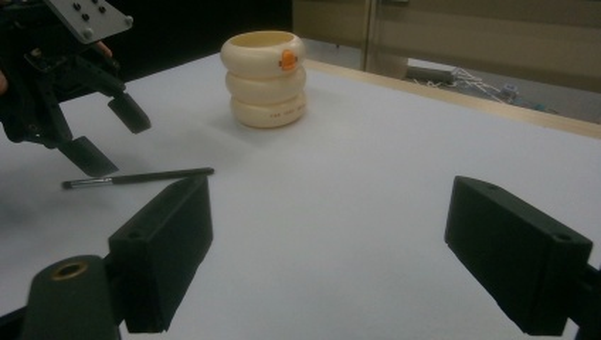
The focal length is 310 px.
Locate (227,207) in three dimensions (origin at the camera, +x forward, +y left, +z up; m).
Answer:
(0.281, 0.066, -0.034)

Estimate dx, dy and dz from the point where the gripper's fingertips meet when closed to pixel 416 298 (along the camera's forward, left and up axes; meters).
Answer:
(0.092, -0.069, -0.079)

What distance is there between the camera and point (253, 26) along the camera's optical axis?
1197mm

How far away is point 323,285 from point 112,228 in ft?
0.610

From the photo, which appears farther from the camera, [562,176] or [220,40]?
[220,40]

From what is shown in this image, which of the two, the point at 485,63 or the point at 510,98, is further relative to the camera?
the point at 510,98

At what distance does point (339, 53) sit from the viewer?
178.0cm

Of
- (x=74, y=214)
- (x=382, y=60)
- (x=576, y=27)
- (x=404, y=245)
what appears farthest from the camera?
(x=382, y=60)

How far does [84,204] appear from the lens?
0.948ft

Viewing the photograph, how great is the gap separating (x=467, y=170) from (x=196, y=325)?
0.282 meters

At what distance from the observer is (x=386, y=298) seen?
205 mm

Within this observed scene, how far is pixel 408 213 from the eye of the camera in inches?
10.53

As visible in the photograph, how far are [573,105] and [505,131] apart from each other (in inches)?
81.76

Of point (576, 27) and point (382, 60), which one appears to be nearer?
point (576, 27)

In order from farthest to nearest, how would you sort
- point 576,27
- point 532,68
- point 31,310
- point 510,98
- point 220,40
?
1. point 510,98
2. point 532,68
3. point 576,27
4. point 220,40
5. point 31,310

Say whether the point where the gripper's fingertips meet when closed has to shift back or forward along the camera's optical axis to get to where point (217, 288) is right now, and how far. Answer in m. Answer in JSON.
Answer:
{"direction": "forward", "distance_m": 0.103}

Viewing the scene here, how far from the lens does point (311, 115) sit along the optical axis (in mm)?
420

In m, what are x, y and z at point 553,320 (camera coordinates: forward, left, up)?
(0.070, -0.058, -0.034)

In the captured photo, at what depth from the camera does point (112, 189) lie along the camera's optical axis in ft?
1.007

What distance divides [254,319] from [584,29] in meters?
1.701

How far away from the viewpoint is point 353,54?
1759mm

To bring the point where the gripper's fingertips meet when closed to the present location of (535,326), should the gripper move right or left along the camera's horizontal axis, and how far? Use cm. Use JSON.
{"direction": "right", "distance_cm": 4.6}

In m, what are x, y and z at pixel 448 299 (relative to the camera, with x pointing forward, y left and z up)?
(0.203, -0.098, -0.086)

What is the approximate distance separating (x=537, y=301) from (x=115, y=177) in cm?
35.1

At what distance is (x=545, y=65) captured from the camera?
1368 mm

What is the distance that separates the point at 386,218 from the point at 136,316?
0.742 ft

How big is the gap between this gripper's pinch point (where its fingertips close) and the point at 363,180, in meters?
0.201
